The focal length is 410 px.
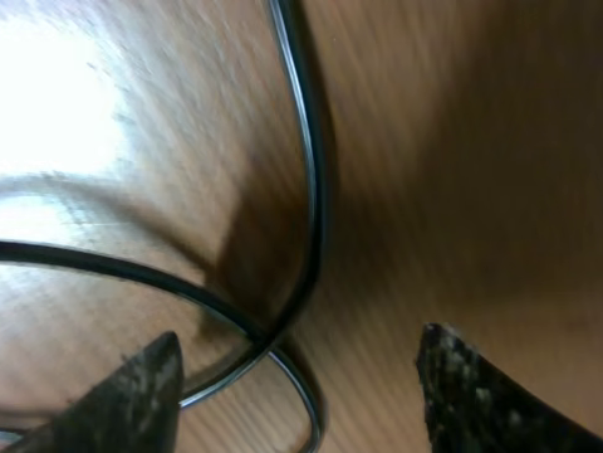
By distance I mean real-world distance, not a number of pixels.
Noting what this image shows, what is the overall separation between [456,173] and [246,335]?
2.68 inches

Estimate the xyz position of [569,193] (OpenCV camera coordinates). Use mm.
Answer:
(69, -9, 105)

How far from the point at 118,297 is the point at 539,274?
115mm

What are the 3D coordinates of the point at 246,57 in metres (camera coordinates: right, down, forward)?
(-0.011, -0.034, 0.082)

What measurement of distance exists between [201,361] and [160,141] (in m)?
0.064

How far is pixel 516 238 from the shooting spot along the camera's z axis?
0.359 ft

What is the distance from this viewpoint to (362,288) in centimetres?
11.1

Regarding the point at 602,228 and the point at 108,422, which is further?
the point at 602,228

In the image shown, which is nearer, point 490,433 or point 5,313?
point 490,433

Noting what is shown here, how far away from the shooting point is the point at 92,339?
0.108 meters

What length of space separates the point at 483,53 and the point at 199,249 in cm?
7.8

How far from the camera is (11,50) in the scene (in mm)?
77

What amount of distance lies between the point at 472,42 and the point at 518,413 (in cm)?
7.1

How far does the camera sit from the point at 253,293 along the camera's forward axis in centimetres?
10.7

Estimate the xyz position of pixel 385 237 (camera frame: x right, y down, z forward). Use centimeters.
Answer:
(2.1, 0.3, 10.4)

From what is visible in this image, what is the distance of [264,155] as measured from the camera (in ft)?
0.301

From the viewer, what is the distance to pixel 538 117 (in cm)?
9.5

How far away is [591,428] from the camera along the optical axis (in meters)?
0.150

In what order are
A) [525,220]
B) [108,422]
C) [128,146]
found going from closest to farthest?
[108,422]
[128,146]
[525,220]

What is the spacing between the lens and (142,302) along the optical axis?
0.344 feet

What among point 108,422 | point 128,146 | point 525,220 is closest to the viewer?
point 108,422

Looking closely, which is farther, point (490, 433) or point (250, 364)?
point (250, 364)
